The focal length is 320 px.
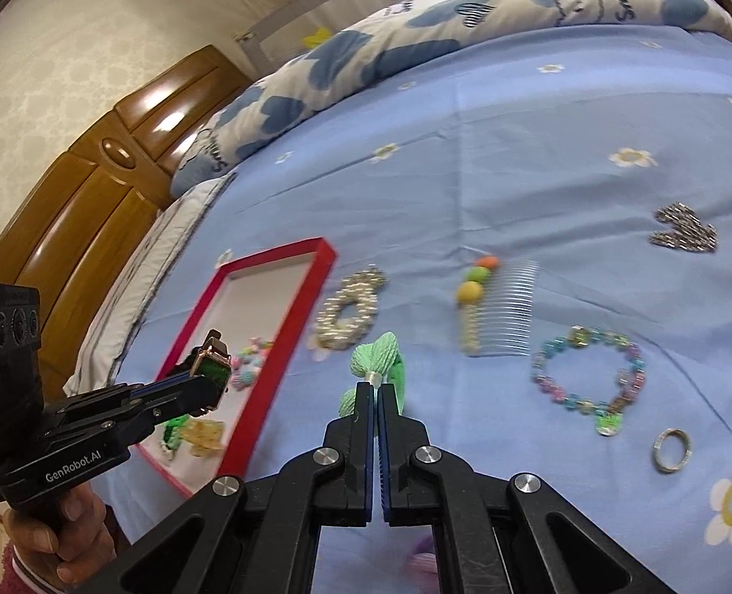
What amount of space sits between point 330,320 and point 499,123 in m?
0.321

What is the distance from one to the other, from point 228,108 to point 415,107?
2.556 feet

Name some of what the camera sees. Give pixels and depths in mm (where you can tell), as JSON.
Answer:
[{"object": "blue flowered bedsheet", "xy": [522, 122], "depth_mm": 323}, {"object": "knobbly pearl scrunchie", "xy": [349, 311], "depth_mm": 289}, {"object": "sparkly silver heart clip", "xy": [687, 230]}, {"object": "plain silver ring", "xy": [672, 449]}, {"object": "pastel bead chain bracelet", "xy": [590, 368]}]

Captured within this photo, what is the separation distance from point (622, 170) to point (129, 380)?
78.3 centimetres

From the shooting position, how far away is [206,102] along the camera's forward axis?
1.223 metres

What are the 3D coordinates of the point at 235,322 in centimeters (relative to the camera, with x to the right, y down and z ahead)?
(-16.3, 3.1, 37.9)

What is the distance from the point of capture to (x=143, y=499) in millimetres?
256

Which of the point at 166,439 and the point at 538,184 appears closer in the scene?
the point at 538,184

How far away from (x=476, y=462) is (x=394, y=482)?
11.2 cm

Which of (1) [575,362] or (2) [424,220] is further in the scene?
(2) [424,220]

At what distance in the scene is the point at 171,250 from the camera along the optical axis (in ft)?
2.328

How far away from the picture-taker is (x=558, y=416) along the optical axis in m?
0.147

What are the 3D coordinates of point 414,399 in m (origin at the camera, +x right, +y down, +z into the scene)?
(0.032, 0.067, 0.203)

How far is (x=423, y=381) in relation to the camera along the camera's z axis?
20.8 centimetres

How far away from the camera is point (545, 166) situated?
0.866ft

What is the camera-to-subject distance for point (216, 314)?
1.381 ft

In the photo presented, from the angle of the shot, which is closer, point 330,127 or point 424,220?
point 424,220

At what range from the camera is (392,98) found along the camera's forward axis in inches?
23.41
